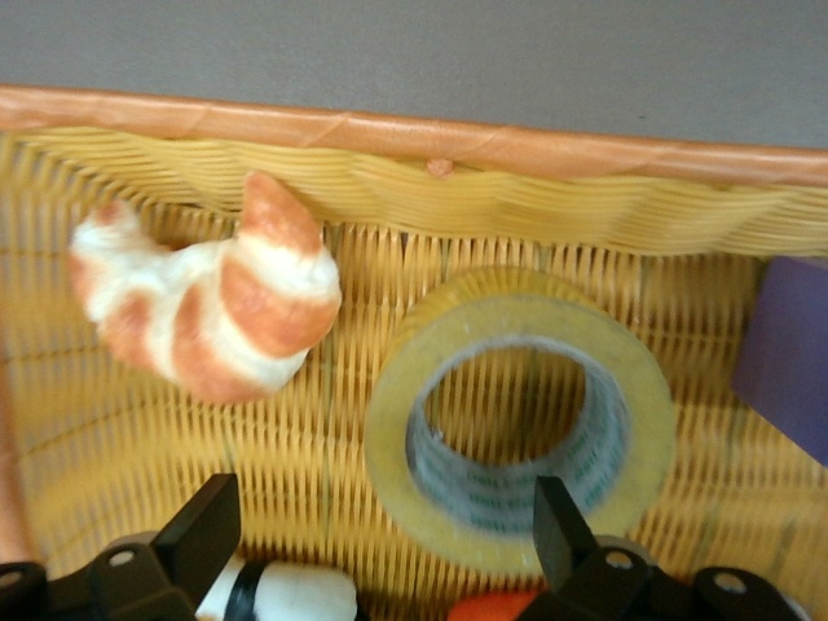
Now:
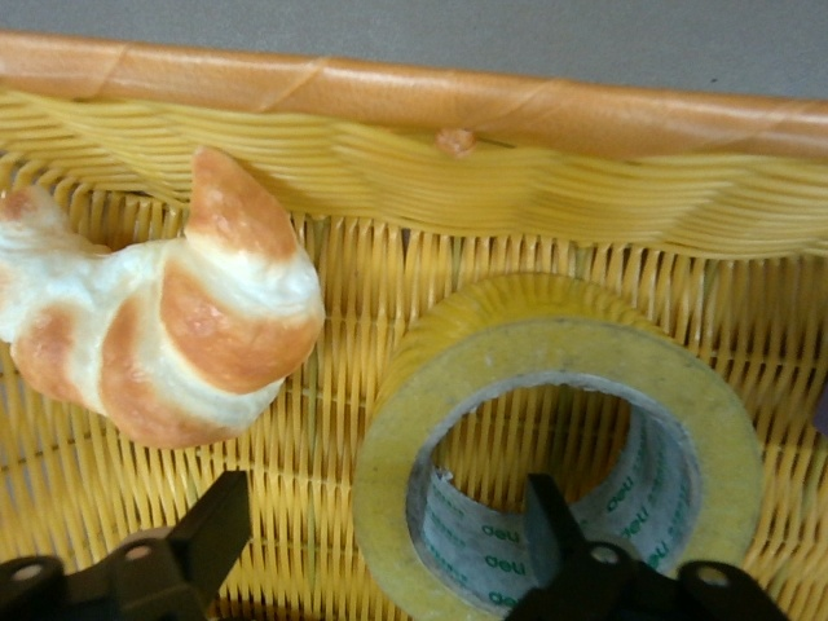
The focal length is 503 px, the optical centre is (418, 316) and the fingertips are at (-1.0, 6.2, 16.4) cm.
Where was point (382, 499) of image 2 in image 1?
[386, 437]
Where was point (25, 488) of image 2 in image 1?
[95, 445]
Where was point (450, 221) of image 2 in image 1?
[439, 226]
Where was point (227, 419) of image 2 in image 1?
[265, 380]
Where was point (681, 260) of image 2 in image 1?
[622, 256]
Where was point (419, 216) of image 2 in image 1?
[415, 222]
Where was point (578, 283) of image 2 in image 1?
[541, 275]
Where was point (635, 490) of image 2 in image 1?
[588, 440]
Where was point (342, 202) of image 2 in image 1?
[354, 211]
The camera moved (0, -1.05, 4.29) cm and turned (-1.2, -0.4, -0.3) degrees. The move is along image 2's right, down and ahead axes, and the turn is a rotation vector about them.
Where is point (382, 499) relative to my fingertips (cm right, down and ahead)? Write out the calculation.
In image 1: (386, 437)
Lens distortion: small
With the camera's turn undone = (386, 437) rotated by (1.2, 0.4, 0.3) degrees = (389, 426)
Disparity in y = 426 - 499 = -73 px
Pixels from centre = 426 - 316 = 110 px
Depth = (focal length × move down - pixels from centre × move ahead) / disparity = (503 × (-1.05) - 110 × 4.29) / (-73) = (-528.15 - 471.9) / (-73) = -1000.05 / (-73) = 13.7 cm
Right of the camera = (x - centre x) × depth / focal length = (382 - 418) × 13.7 / 503 = -1.0 cm
Down from the camera = (y - centre y) × depth / focal length = (499 - 316) × 13.7 / 503 = 5.0 cm
From the fingertips = (right, down, depth) - fingertips = (-1.0, 5.0, 13.7) - (-1.0, 6.2, 16.4) = (0.0, -1.2, -2.7) cm
Between the fingers? maybe
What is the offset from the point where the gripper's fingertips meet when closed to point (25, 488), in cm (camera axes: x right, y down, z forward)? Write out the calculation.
In image 1: (95, 445)
Lens distortion: small
With the camera's turn undone = (95, 445) rotated by (1.2, 0.4, 0.3) degrees = (101, 432)
Disparity in x = 101 - 25 = 76 px
Pixels from centre = 101 - 418 = -317 px
Depth = (focal length × move right - pixels from centre × move ahead) / disparity = (503 × 0 - (-317) × 4.29) / 76 = (0 - (-1359.93)) / 76 = 1359.93 / 76 = 17.9 cm
Right of the camera = (x - centre x) × depth / focal length = (25 - 418) × 17.9 / 503 = -14.0 cm
Down from the camera = (y - centre y) × depth / focal length = (488 - 316) × 17.9 / 503 = 6.1 cm
From the fingertips = (right, down, depth) - fingertips = (-14.0, 6.1, 17.9) - (-1.0, 6.2, 16.4) = (-13.0, -0.1, 1.5) cm
Between the fingers? no
